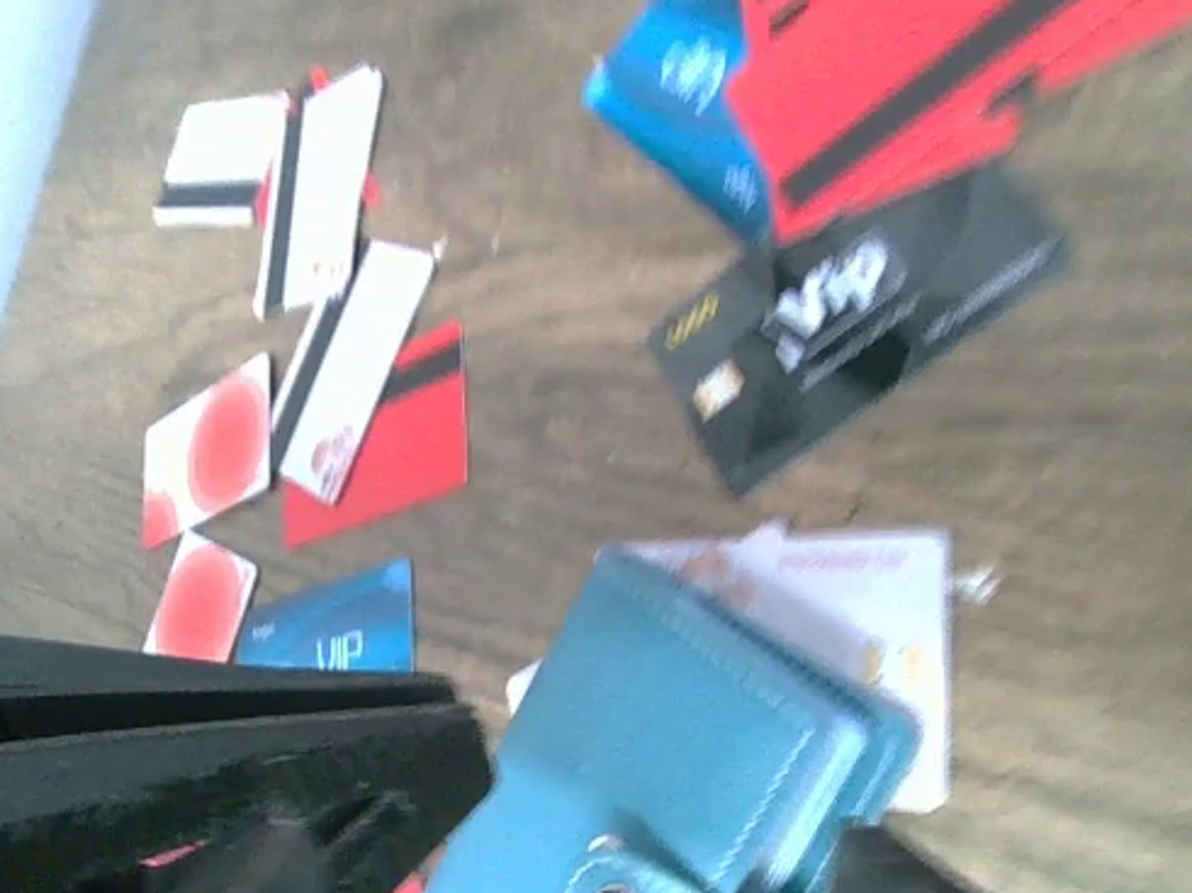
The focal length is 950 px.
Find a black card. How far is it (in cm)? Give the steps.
Position in the image: (816, 322)
Opposite edges: (689, 412), (1015, 183)
Apparent size = sqrt((1015 - 689)^2 + (412 - 183)^2) = 398 px
Actual size ≈ 8.4 cm
Distance from the camera = focal length * actual size / apparent size = 950 * 8.4 / 398 = 20.1 cm
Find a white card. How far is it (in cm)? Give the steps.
Position in the image: (395, 273)
Opposite edges: (304, 490), (405, 247)
Apparent size = sqrt((405 - 304)^2 + (490 - 247)^2) = 263 px
Actual size ≈ 8.7 cm
Distance from the camera = focal length * actual size / apparent size = 950 * 8.7 / 263 = 31.4 cm
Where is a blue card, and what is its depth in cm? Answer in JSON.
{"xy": [351, 624], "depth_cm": 29.3}
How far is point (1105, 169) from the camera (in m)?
0.18
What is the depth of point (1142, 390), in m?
0.17
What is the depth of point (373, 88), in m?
0.34
